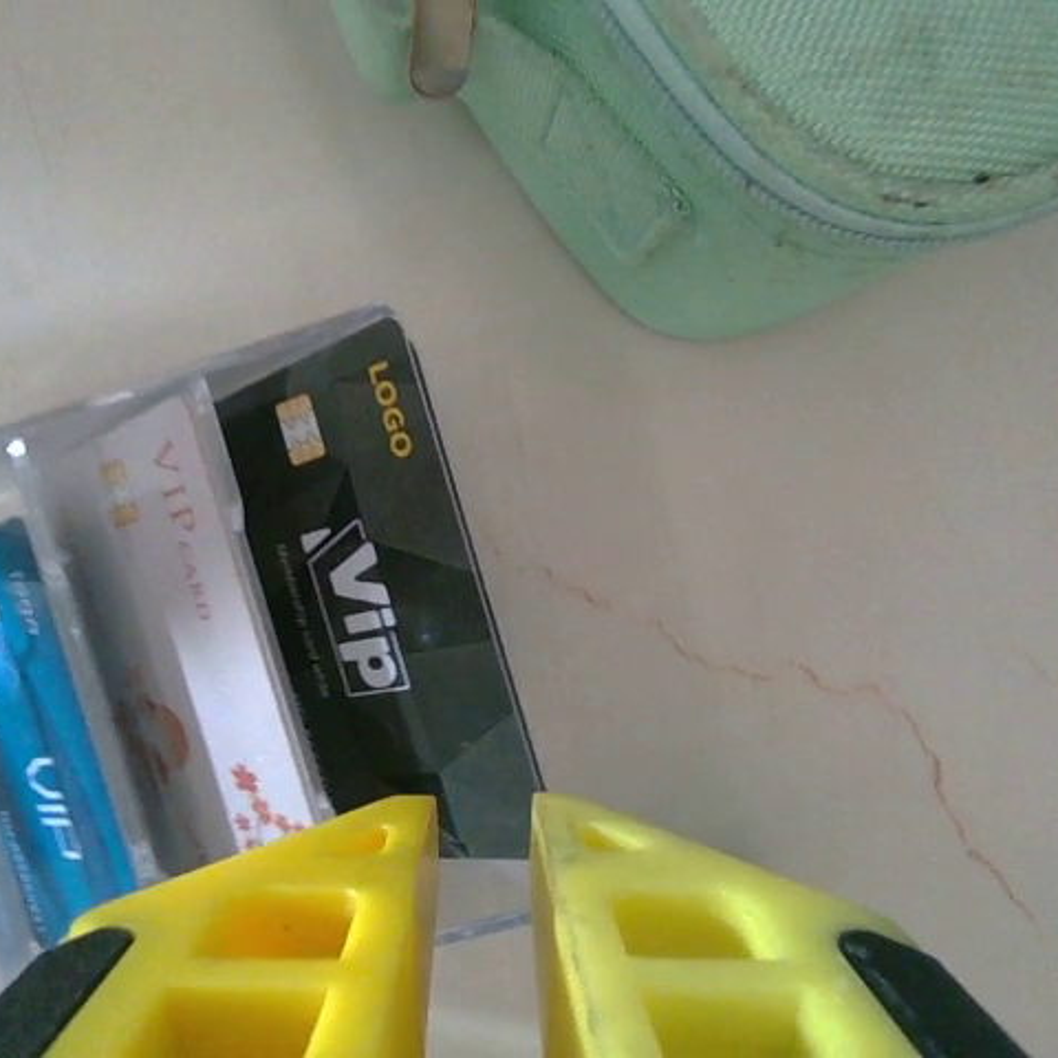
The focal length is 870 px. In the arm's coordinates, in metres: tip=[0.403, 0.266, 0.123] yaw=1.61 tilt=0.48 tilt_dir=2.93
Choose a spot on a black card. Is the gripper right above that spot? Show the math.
Black card: pixel (380, 640)
Spot straight below the gripper: (449, 738)
Gap right in the picture ≈ -0.010 m
Gap up in the picture ≈ 0.014 m
Picture right, in the arm's axes = (cos(yaw), sin(yaw)) = (cos(1.61), sin(1.61)) = (-0.039, 0.999)
Picture up, in the arm's axes = (-sin(yaw), cos(yaw)) = (-0.999, -0.039)
Move = gap right × picture right + gap up × picture up = -0.010 × (-0.039, 0.999) + 0.014 × (-0.999, -0.039) = (-0.014, -0.011) m
New position = tip + move = (0.403, 0.266) + (-0.014, -0.011) = (0.389, 0.255) m
Distance to move = √((-0.014)² + (-0.011)²) = 0.018 m
Lined up (within 0.02 m)? 0.018 < 0.02, so yes
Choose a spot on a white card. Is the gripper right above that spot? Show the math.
White card: pixel (203, 662)
Spot straight below the gripper: (449, 738)
Gap right in the picture ≈ -0.041 m
Gap up in the picture ≈ 0.010 m
Picture right, in the arm's axes = (cos(yaw), sin(yaw)) = (cos(1.61), sin(1.61)) = (-0.039, 0.999)
Picture up, in the arm's axes = (-sin(yaw), cos(yaw)) = (-0.999, -0.039)
Move = gap right × picture right + gap up × picture up = -0.041 × (-0.039, 0.999) + 0.010 × (-0.999, -0.039) = (-0.008, -0.041) m
New position = tip + move = (0.403, 0.266) + (-0.008, -0.041) = (0.395, 0.225) m
Distance to move = √((-0.008)² + (-0.041)²) = 0.042 m
Lined up (within 0.02 m)? 0.042 ≥ 0.02, so no
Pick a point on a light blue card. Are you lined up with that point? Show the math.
Light blue card: pixel (16, 728)
Spot straight below the gripper: (449, 738)
Gap right in the picture ≈ -0.079 m
Gap up in the picture ≈ -0.006 m
Picture right, in the arm's axes = (cos(yaw), sin(yaw)) = (cos(1.61), sin(1.61)) = (-0.039, 0.999)
Picture up, in the arm's axes = (-sin(yaw), cos(yaw)) = (-0.999, -0.039)
Move = gap right × picture right + gap up × picture up = -0.079 × (-0.039, 0.999) + (-0.006) × (-0.999, -0.039) = (0.009, -0.079) m
New position = tip + move = (0.403, 0.266) + (0.009, -0.079) = (0.412, 0.187) m
Distance to move = √(0.009² + (-0.079)²) = 0.080 m
Lined up (within 0.02 m)? 0.080 ≥ 0.02, so no
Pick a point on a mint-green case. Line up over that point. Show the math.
Mint-green case: pixel (876, 133)
Spot straight below the gripper: (449, 738)
Gap right in the picture ≈ 0.054 m
Gap up in the picture ≈ 0.086 m
Picture right, in the arm's axes = (cos(yaw), sin(yaw)) = (cos(1.61), sin(1.61)) = (-0.039, 0.999)
Picture up, in the arm's axes = (-sin(yaw), cos(yaw)) = (-0.999, -0.039)
Move = gap right × picture right + gap up × picture up = 0.054 × (-0.039, 0.999) + 0.086 × (-0.999, -0.039) = (-0.088, 0.051) m
New position = tip + move = (0.403, 0.266) + (-0.088, 0.051) = (0.315, 0.317) m
Distance to move = √((-0.088)² + 0.051²) = 0.102 m
Lined up before moving (within 0.02 m)? 0.102 ≥ 0.02, so no
